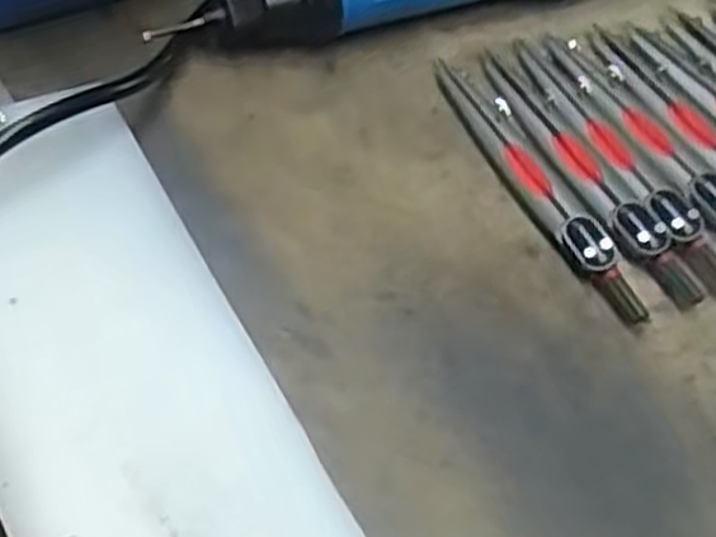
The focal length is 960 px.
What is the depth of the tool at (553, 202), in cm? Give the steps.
Opposite edges: (437, 66), (648, 323)
Real span across the line of sight ≈ 12.4 cm
Span in the image = √((648 - 437)² + (323 - 66)²) = 333 px
Distance from the camera = focal length × real span / span in the image = 960 × 12.4 / 333 = 35.7 cm
